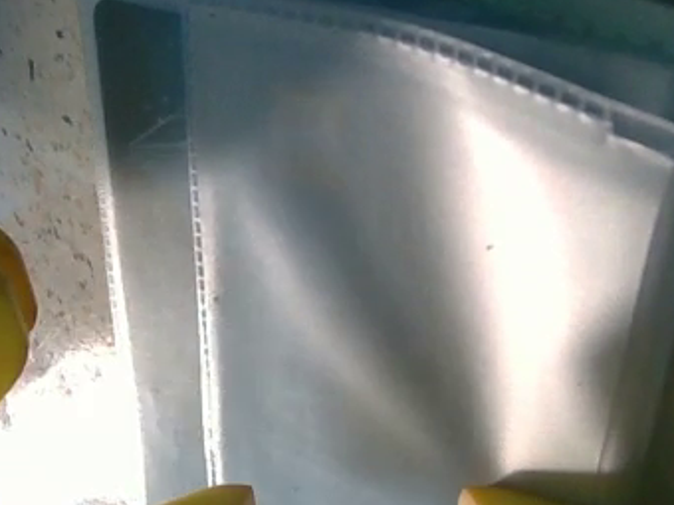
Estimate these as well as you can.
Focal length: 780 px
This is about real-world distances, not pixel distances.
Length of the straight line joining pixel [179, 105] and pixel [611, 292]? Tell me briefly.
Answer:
0.059 m or so.
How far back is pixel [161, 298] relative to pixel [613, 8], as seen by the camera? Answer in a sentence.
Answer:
My estimate is 0.056 m.
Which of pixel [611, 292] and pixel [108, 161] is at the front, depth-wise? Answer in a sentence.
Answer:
Pixel [611, 292] is the nearer one.
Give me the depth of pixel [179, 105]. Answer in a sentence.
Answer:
It's 0.100 m away.
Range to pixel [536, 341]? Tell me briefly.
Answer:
0.077 m from the camera.
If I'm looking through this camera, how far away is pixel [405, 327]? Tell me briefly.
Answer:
Roughly 0.087 m from the viewpoint.
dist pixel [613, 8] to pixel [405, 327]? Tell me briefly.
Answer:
Roughly 0.040 m.
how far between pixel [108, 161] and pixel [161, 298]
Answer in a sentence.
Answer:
I'd say 0.023 m.
